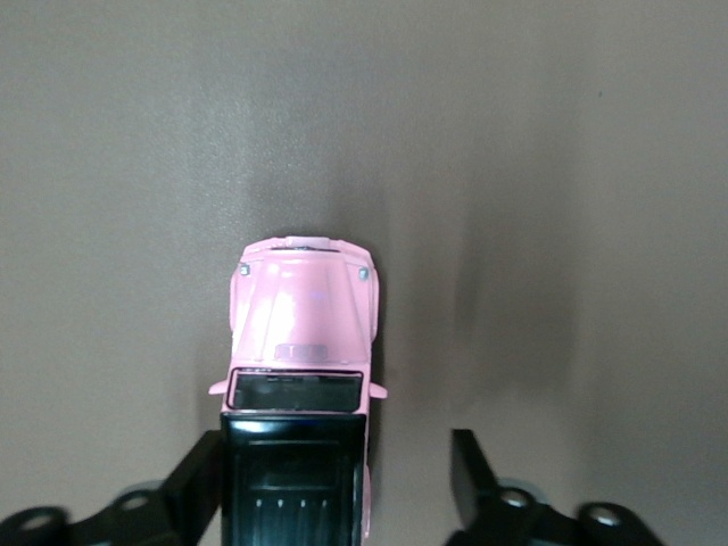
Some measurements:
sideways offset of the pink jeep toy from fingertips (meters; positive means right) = -0.011
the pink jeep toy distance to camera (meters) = 0.133
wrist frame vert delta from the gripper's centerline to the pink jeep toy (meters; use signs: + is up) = +0.031
